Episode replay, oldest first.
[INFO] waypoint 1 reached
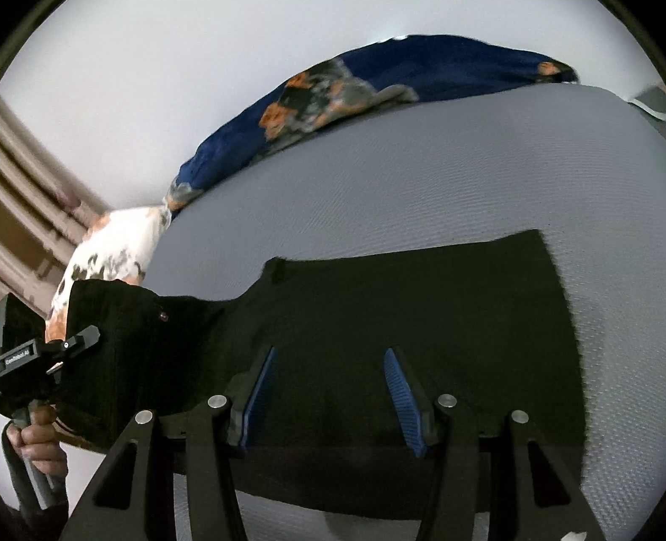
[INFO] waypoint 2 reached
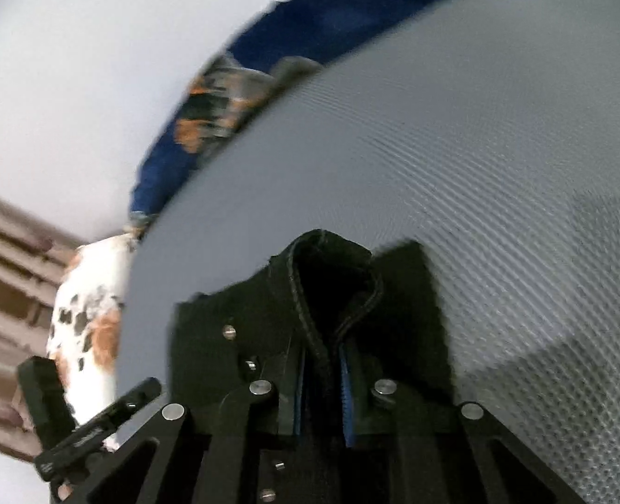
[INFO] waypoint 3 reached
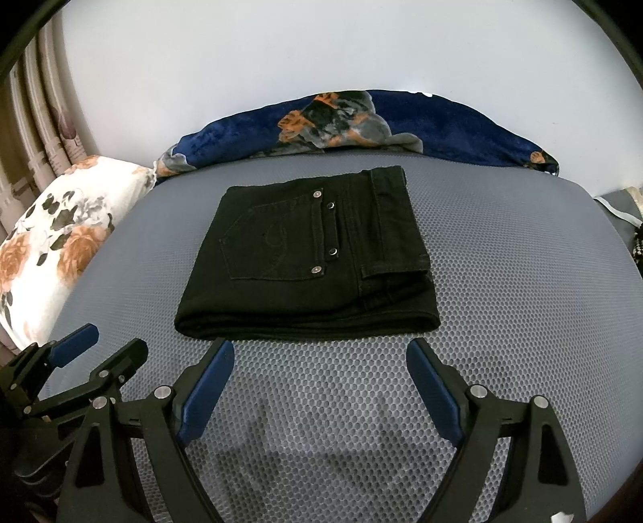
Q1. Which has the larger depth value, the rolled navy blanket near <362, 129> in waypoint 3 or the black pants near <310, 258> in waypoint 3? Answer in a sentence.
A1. It's the rolled navy blanket.

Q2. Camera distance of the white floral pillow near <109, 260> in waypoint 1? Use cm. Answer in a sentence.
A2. That's 51.5 cm.

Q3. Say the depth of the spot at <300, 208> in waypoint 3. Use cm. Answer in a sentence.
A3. It's 27.6 cm away.

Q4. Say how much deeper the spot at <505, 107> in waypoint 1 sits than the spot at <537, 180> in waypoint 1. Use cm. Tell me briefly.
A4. 7.5 cm.

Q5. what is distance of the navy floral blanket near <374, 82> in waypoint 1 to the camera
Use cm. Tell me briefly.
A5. Somewhere near 33.7 cm.

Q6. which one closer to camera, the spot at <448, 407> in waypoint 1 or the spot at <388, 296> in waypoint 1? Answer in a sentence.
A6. The spot at <448, 407> in waypoint 1 is closer.

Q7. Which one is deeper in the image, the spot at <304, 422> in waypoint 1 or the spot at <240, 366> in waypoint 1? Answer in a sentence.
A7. That would be the spot at <240, 366> in waypoint 1.

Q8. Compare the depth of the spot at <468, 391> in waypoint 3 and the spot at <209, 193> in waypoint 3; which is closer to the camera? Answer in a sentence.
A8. The spot at <468, 391> in waypoint 3 is nearer.

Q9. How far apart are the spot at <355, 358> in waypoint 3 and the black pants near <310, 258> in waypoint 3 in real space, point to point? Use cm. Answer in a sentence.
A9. The distance is about 10.1 cm.

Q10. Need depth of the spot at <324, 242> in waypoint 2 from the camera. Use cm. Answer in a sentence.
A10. That's 11.1 cm.

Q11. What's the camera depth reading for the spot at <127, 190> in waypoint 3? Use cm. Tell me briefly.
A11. Estimated at 47.4 cm.

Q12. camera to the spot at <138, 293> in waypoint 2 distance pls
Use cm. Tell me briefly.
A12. About 55.4 cm.

